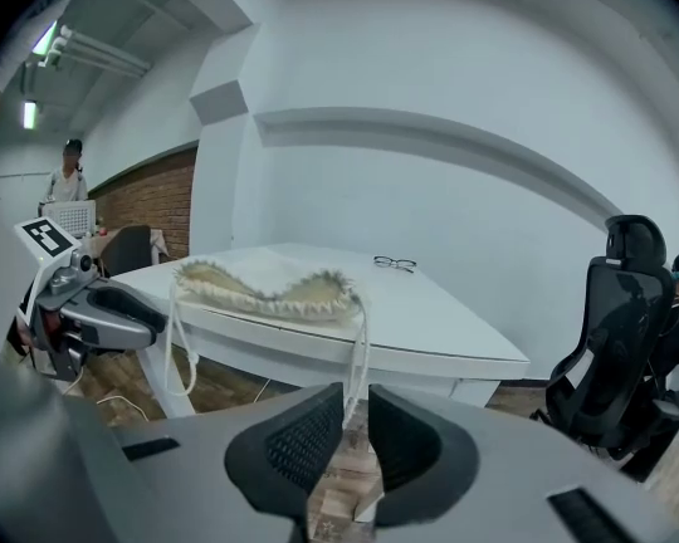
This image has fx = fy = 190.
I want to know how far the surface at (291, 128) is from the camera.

The depth is 41.2 in.

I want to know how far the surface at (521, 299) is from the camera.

The depth is 35.4 in.

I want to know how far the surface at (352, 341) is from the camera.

The depth is 6.3 in.

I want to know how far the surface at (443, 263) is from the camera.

The depth is 39.1 in.

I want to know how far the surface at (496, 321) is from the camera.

The depth is 38.0 in.

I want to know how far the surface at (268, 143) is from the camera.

The depth is 43.1 in.

